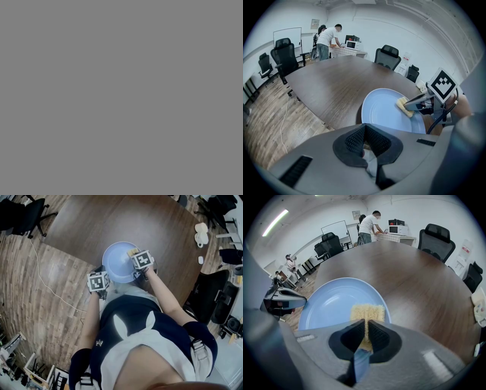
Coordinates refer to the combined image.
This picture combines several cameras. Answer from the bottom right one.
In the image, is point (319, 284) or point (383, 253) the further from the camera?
point (383, 253)

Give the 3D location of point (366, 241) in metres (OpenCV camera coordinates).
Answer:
(0.037, -1.444, 1.355)

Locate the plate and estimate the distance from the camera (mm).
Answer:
(332, 303), 162 mm

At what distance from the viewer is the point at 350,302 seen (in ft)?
0.500

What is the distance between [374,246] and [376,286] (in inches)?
18.15

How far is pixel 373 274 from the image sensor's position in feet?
0.673

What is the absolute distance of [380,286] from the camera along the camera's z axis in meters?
0.171

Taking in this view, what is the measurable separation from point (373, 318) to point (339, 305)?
10.1 centimetres

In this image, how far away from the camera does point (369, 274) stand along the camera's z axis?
210mm

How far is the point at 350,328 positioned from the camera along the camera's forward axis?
0.069 metres

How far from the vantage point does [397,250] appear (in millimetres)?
313

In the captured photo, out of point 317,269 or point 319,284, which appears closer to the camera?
point 319,284

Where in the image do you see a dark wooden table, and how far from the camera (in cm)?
(414, 279), 16.1 cm

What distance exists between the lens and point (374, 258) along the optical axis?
282 mm

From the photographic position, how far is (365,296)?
5.77 inches

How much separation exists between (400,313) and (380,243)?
0.638m

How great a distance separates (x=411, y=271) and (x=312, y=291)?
2430 mm

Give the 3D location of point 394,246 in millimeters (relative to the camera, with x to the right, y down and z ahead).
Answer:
(236, -356, 365)

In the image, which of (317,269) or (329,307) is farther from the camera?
(317,269)

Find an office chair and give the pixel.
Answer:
(435, 237)

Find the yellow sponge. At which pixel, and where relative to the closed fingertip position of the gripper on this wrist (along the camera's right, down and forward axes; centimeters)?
[368, 310], offset (1.4, -1.3, 0.9)
